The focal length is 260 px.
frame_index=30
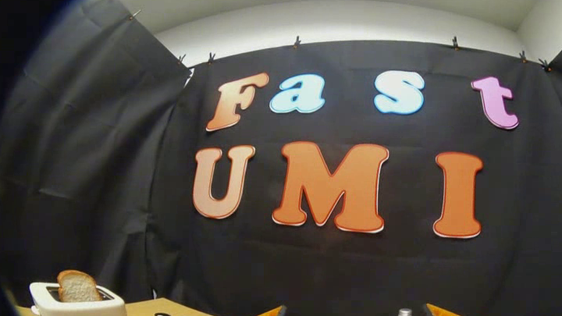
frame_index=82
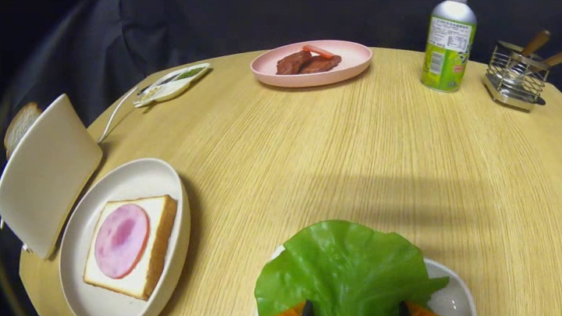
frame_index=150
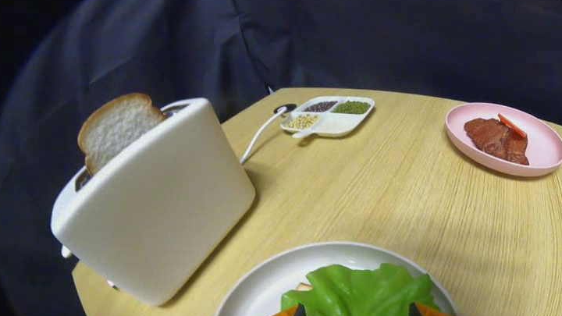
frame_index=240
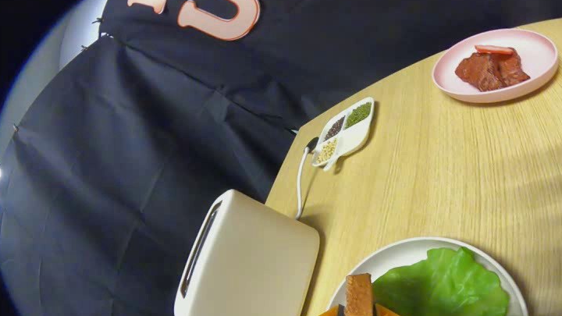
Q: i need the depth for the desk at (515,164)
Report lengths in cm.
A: about 16 centimetres
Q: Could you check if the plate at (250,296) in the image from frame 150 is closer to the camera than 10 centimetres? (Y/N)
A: N
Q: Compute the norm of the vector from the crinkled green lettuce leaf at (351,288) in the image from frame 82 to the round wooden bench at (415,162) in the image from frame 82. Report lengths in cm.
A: about 15 centimetres
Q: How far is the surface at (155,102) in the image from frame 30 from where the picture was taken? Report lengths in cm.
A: about 125 centimetres
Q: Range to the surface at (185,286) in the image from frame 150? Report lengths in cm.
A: about 25 centimetres
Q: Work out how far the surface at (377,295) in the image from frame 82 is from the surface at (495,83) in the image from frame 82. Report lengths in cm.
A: about 35 centimetres
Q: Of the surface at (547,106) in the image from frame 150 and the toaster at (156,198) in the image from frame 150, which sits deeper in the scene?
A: the surface at (547,106) in the image from frame 150
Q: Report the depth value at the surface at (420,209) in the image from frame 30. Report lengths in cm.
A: about 64 centimetres
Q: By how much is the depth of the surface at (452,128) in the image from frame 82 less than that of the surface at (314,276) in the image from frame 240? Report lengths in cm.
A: 7 centimetres
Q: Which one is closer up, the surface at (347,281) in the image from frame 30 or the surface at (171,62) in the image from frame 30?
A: the surface at (347,281) in the image from frame 30
